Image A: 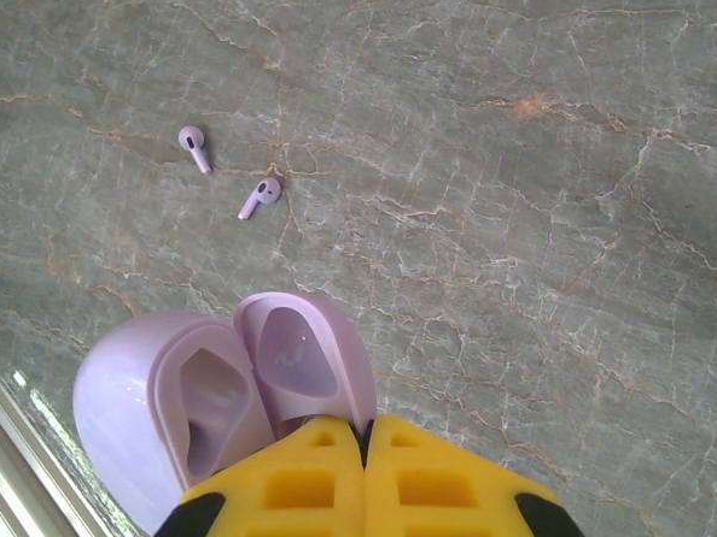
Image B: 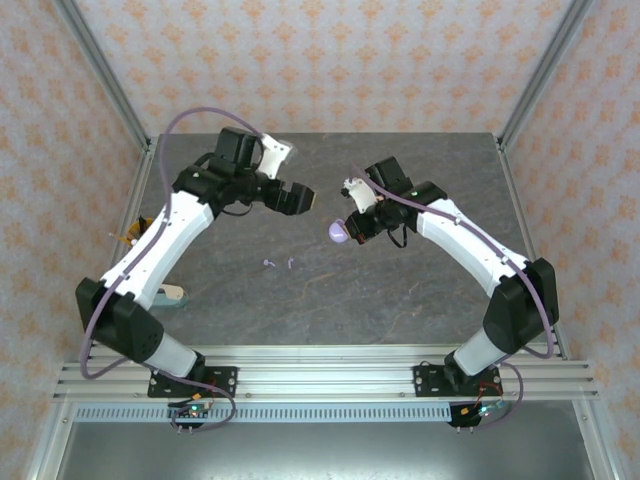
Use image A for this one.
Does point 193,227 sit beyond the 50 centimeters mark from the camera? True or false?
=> false
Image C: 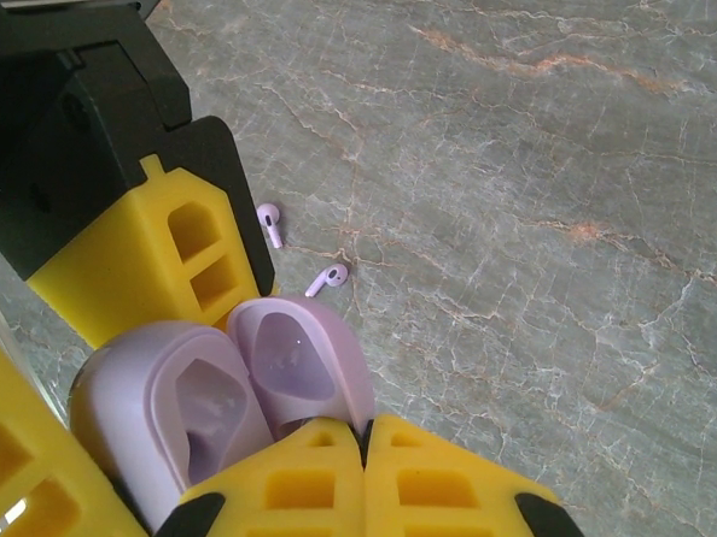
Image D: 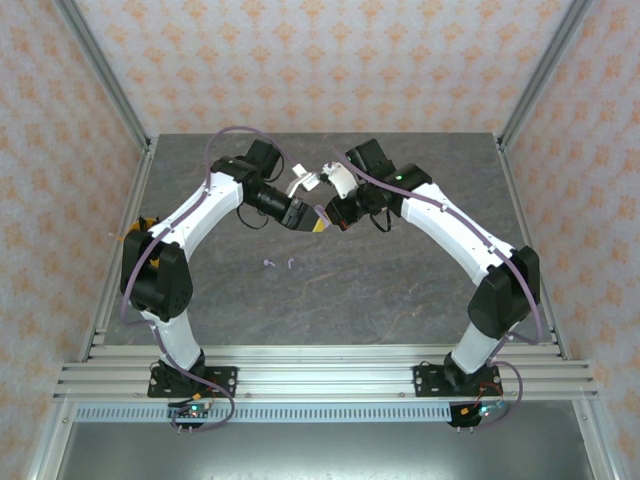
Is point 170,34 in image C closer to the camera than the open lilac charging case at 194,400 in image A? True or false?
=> false
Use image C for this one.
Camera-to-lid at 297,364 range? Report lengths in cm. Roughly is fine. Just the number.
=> 9
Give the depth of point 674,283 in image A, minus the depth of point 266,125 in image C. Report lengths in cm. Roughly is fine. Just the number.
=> -13
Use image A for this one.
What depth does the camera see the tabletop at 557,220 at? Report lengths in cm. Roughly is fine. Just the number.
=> 24
